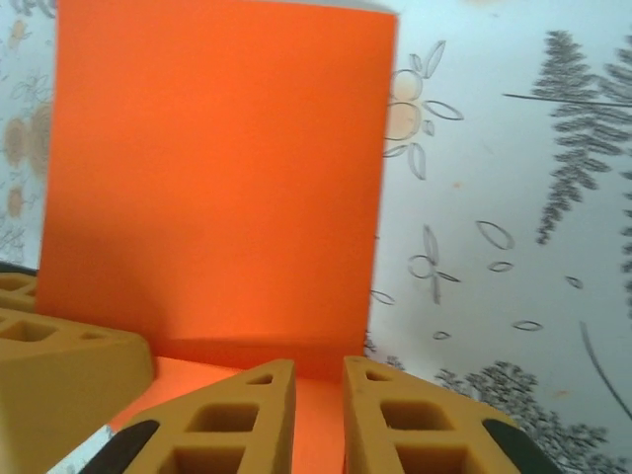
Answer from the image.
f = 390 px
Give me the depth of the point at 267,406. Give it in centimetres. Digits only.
6.9
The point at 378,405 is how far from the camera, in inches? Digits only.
2.7
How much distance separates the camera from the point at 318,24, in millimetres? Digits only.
114
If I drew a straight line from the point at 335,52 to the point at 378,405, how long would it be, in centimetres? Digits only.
9.5
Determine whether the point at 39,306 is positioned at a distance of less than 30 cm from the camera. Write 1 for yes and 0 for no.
1
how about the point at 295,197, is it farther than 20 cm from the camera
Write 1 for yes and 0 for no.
0
